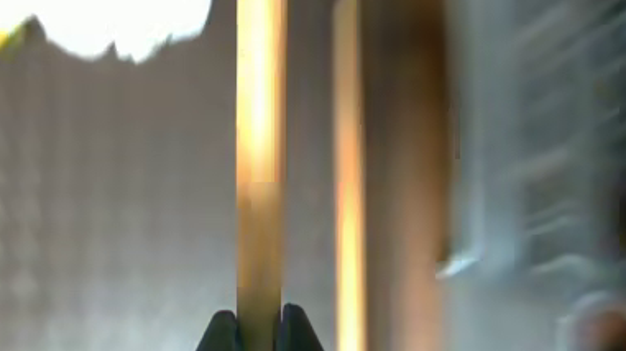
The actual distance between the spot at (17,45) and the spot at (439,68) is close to 202mm.
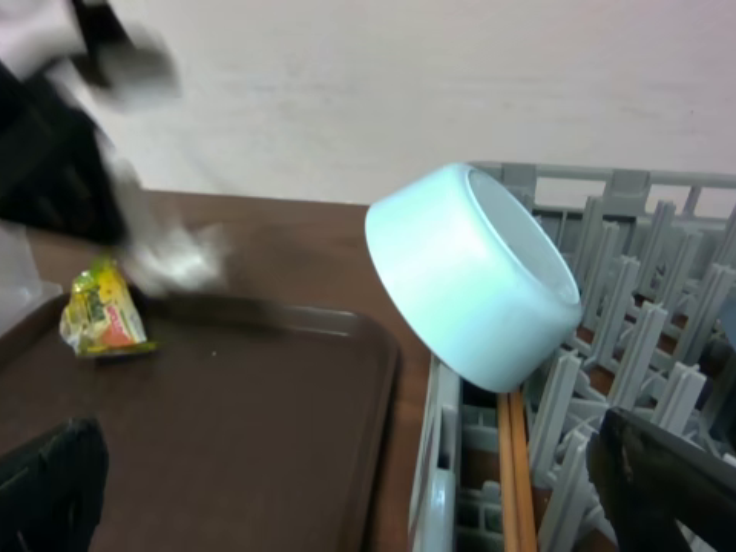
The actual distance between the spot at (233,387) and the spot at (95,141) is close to 179mm.
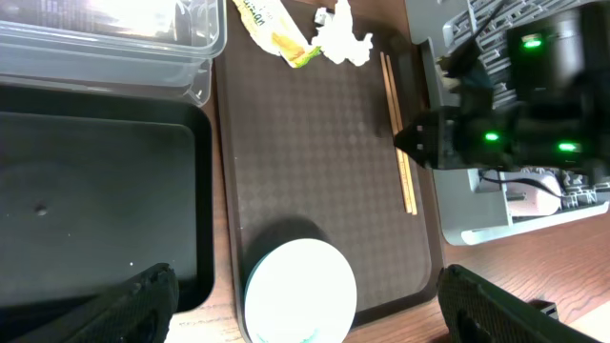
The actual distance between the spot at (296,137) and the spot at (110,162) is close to 195mm.
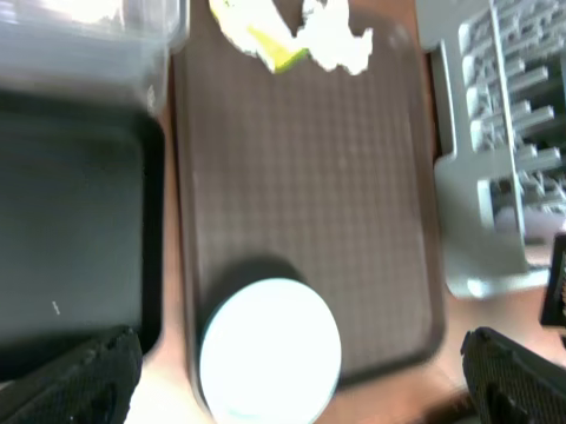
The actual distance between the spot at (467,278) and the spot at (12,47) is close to 467mm.
